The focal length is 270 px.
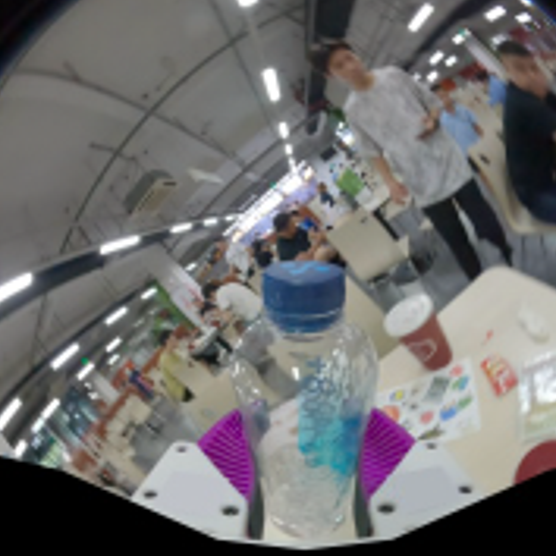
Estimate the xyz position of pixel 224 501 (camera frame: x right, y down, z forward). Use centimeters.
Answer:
(-1.8, 6.6, 6.1)

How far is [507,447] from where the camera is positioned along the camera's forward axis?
0.631 feet

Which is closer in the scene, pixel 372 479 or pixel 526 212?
pixel 372 479

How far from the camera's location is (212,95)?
11.567 feet

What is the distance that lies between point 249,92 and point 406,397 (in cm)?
521.6

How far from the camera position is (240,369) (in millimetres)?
89

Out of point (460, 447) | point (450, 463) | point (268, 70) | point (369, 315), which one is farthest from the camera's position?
point (268, 70)

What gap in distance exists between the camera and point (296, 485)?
0.095m

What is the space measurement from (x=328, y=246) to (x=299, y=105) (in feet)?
17.187

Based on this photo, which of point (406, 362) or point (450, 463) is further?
point (406, 362)

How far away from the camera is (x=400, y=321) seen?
1.355 ft

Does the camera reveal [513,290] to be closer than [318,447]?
No

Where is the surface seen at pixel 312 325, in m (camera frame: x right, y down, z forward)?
(0.011, 0.015, 0.085)

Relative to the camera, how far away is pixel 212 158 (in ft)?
18.012

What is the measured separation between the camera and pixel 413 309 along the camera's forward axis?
41.1 cm

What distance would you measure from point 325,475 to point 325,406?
43 millimetres

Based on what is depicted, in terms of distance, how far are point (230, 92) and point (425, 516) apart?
16.349 feet

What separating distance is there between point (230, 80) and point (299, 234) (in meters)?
2.969

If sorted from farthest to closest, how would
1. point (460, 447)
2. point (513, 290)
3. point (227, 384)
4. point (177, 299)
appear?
1. point (177, 299)
2. point (227, 384)
3. point (513, 290)
4. point (460, 447)

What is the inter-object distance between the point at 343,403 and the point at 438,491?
0.147 ft

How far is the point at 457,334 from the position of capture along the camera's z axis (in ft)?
1.421

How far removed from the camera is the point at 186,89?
2982mm

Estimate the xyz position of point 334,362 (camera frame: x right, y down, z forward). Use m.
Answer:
(0.017, 0.026, 0.082)
